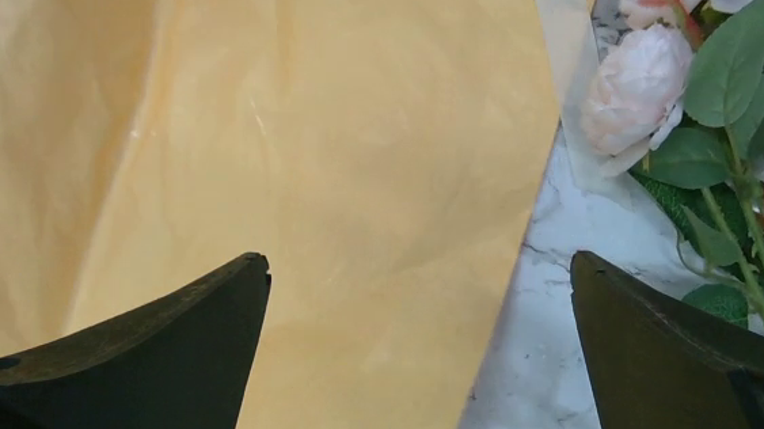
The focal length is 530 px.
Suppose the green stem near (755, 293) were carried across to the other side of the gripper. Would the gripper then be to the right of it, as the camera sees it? Yes.
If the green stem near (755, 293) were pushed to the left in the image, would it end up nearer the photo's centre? Yes.
